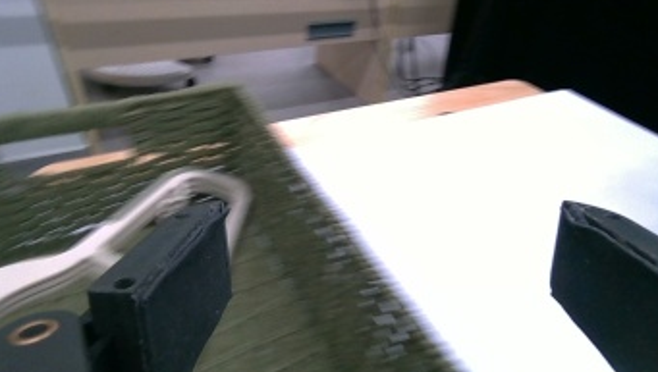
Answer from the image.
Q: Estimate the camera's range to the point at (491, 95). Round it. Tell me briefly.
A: The depth is 72 cm.
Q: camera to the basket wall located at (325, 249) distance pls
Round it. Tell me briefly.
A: Its depth is about 25 cm.
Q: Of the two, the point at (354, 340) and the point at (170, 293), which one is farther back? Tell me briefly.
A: The point at (354, 340) is more distant.
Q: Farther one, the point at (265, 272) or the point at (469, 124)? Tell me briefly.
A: The point at (469, 124).
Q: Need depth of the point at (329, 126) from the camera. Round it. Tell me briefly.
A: Its depth is about 59 cm.
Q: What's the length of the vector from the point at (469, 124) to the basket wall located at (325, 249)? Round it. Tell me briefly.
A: Approximately 42 cm.
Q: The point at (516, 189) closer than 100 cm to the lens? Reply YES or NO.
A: YES.
